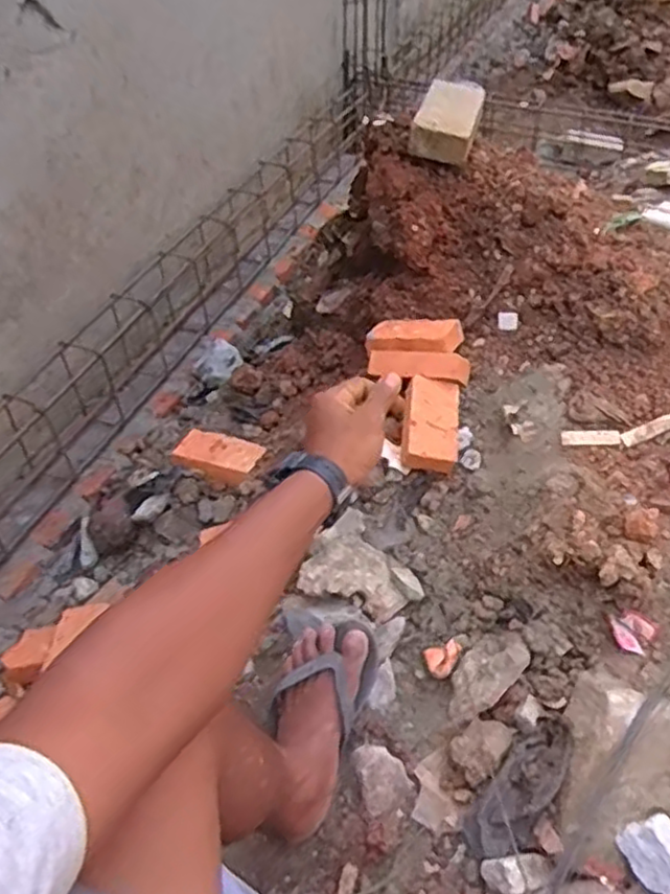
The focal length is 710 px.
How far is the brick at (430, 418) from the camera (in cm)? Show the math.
Opposite edges: (432, 379), (427, 471)
Actual span ≈ 14.3 cm
Span in pixels = √((432 - 427)² + (471 - 379)²) = 92 px
Depth = focal length × actual span / span in pixels = 710 × 14.3 / 92 = 110.4 cm
